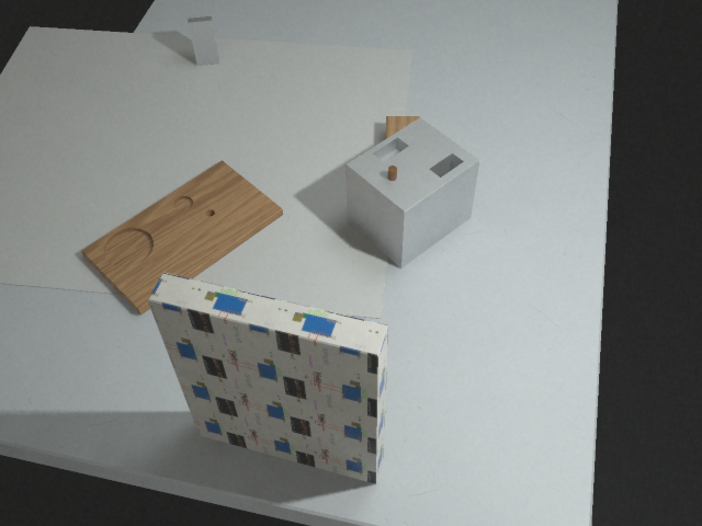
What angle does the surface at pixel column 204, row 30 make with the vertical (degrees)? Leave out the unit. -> 0
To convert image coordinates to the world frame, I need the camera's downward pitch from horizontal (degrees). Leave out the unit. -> 52
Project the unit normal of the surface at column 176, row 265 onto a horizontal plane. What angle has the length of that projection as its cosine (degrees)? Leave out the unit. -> 90
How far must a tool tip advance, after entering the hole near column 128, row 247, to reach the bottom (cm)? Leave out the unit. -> 0.5
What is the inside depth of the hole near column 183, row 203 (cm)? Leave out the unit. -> 0.4
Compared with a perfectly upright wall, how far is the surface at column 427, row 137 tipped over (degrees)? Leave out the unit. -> 90
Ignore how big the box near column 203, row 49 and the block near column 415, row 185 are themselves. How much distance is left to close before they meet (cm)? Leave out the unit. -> 26.7
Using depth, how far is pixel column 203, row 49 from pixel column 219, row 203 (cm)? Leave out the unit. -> 21.6
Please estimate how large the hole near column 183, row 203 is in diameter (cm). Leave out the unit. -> 1.8
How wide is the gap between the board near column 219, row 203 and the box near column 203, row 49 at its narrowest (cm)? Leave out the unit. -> 15.9
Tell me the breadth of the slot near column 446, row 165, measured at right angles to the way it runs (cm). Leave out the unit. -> 1.4
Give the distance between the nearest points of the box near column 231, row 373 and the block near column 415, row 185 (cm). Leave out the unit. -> 17.5
